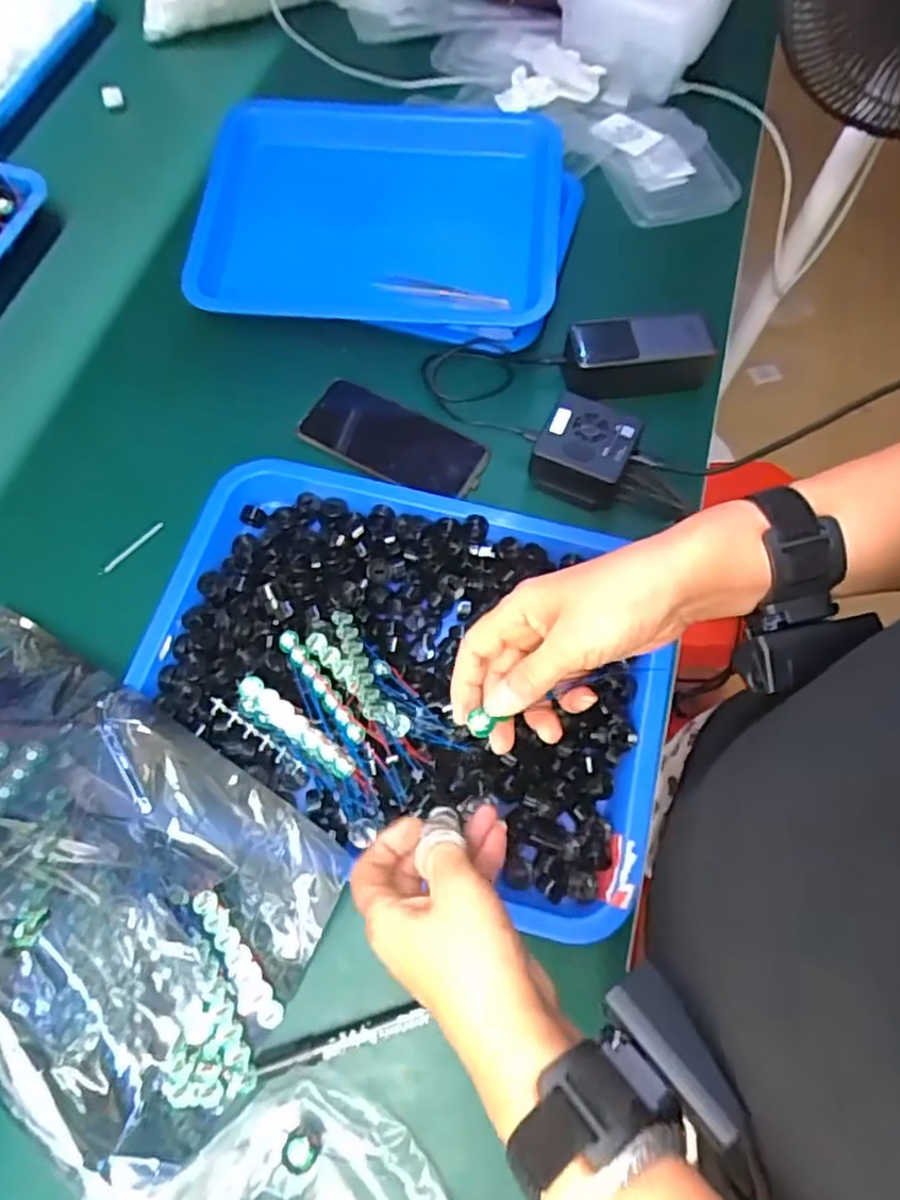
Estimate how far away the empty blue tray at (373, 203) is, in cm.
65.2
